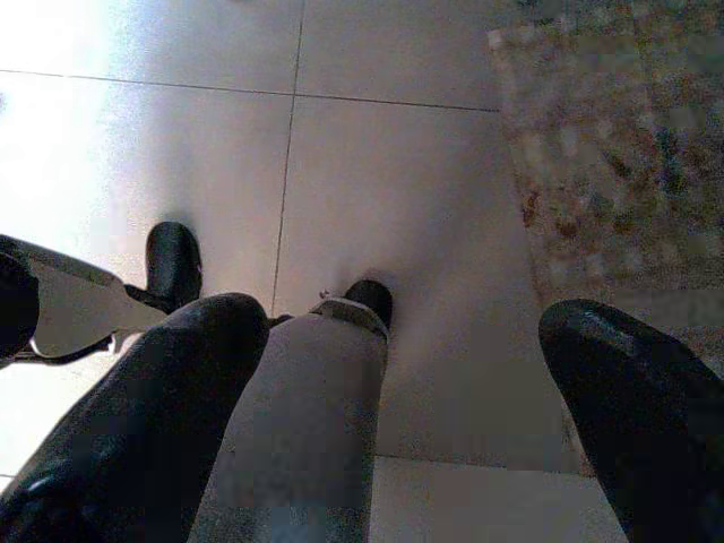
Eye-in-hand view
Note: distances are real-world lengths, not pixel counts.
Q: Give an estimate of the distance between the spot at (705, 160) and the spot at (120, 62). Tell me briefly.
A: ~79.0 centimeters
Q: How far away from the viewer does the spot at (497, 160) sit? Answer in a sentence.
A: I'd say 62.6 centimeters.
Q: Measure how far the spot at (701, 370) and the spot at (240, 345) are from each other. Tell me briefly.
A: approx 7.9 centimeters
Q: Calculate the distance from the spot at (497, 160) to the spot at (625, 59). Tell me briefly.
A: Straight line: 21.3 centimeters.
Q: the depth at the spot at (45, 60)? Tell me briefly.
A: 63.0 centimeters, roughly.
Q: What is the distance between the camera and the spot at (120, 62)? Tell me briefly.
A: Roughly 62.4 centimeters from the viewpoint.
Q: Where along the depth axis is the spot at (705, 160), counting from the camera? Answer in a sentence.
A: The camera is 59.3 centimeters from the spot at (705, 160).
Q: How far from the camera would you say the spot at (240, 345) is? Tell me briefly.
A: Maybe 9.3 centimeters.
